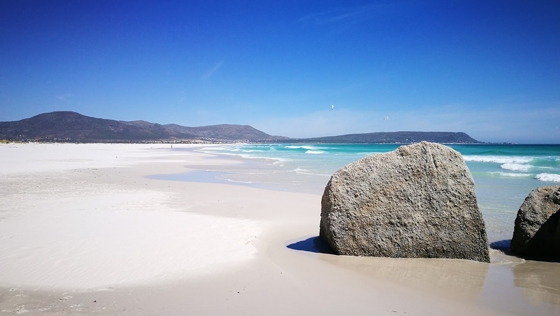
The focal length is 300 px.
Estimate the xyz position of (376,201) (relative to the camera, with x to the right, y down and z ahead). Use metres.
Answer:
(1.52, 0.68, 4.80)

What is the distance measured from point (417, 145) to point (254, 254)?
328 cm

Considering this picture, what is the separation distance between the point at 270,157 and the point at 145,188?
2684 centimetres

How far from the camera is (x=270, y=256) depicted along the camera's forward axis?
4.94 m

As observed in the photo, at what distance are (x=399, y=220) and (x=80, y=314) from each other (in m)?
4.34

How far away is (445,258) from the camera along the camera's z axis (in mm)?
4863

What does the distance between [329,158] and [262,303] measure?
33854mm

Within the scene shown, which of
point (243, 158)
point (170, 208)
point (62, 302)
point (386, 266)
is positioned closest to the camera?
point (62, 302)

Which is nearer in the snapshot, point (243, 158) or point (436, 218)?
point (436, 218)

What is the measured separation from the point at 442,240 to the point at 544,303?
4.55 feet

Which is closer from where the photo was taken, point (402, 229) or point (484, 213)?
point (402, 229)

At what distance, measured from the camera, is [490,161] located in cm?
3089

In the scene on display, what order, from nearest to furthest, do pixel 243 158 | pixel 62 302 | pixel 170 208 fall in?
pixel 62 302, pixel 170 208, pixel 243 158

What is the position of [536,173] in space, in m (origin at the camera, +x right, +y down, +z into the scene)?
(16.28, 1.00, 19.30)

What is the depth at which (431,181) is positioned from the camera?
4848mm

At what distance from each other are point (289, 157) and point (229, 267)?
3416 centimetres

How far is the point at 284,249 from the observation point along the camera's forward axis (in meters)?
5.30

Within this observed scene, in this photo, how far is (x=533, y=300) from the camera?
12.0ft

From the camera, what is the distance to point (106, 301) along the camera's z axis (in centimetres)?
345

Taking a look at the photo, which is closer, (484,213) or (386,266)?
(386,266)

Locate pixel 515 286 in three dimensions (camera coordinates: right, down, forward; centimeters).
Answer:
(314, 172, 406)

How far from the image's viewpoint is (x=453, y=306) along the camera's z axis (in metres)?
3.50

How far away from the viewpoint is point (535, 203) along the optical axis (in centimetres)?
529
